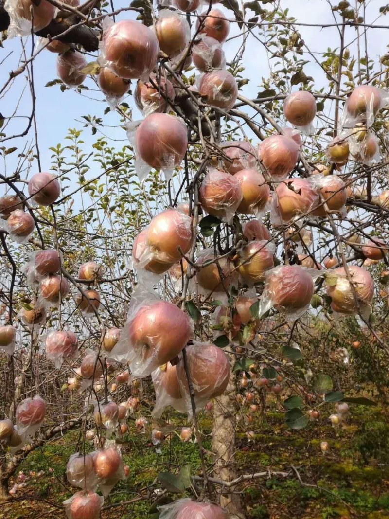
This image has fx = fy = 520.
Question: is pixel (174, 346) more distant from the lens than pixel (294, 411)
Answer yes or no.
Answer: no

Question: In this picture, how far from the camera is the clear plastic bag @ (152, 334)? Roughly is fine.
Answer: 68 cm

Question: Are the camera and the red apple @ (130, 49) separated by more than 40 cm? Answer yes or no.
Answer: yes

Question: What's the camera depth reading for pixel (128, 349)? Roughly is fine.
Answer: 73 cm

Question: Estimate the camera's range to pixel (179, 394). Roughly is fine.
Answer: 75 cm

